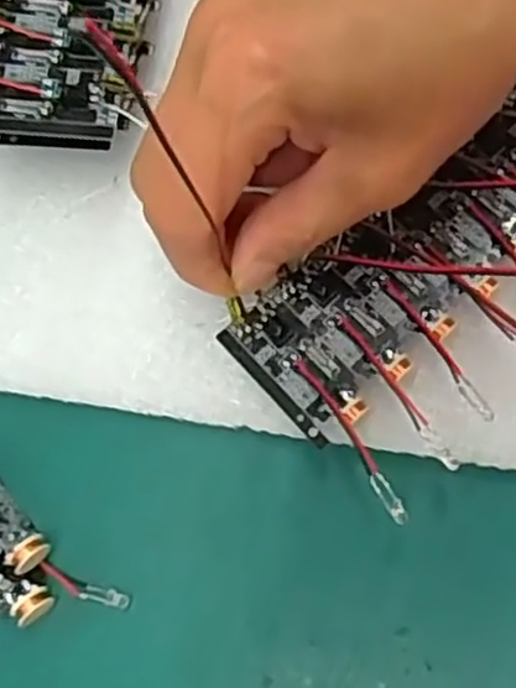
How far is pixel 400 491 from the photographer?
211 millimetres

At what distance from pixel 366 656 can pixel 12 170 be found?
6.45 inches

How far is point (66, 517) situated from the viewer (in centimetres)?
22.5

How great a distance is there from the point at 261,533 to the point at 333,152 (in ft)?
0.326

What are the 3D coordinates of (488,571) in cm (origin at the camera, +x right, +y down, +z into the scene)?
(5.8, 5.7, 20.6)

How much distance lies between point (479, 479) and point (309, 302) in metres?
0.063

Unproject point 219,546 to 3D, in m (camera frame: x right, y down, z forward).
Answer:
(-0.009, 0.052, 0.218)

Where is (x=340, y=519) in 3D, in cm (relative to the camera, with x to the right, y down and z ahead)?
(2.2, 4.5, 21.5)

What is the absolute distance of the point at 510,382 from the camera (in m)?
0.205

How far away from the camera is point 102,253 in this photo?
0.234 m

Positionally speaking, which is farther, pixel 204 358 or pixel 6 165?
pixel 6 165

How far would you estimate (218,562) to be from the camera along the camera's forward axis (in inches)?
8.55

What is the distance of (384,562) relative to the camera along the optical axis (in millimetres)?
210

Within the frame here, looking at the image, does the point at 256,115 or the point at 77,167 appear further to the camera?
the point at 77,167

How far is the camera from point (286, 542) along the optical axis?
21.6 cm

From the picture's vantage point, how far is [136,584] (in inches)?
8.58

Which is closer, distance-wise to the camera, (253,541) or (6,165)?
(253,541)

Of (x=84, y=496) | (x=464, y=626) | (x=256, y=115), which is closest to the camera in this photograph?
(x=256, y=115)

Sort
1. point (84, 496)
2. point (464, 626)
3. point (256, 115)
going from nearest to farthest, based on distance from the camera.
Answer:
point (256, 115), point (464, 626), point (84, 496)

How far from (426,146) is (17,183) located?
0.124 metres

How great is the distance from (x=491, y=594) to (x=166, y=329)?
4.23 inches

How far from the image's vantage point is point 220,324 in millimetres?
221

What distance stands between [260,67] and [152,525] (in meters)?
0.121
